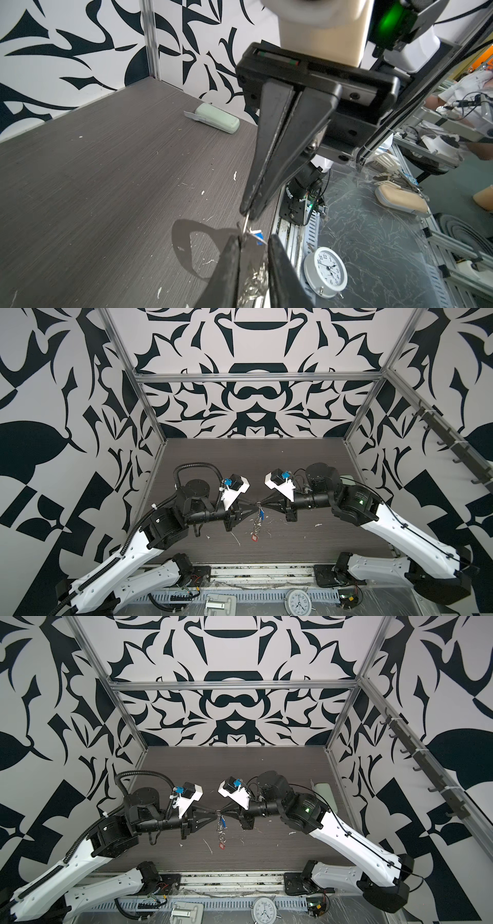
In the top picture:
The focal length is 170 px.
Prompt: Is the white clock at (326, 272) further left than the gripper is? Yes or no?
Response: no

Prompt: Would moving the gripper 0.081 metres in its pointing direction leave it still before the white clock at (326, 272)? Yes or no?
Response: yes

